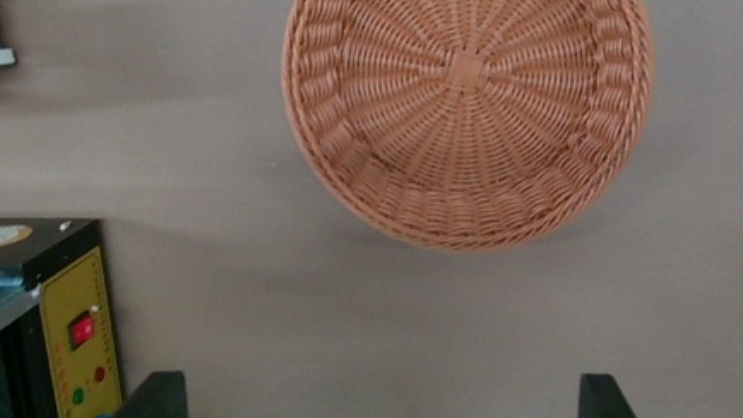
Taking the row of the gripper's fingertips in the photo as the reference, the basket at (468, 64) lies above it.
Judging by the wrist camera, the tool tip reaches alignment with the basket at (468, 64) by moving up.
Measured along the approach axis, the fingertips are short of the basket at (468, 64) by 41.7 cm.
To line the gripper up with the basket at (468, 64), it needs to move 4.0 cm right.
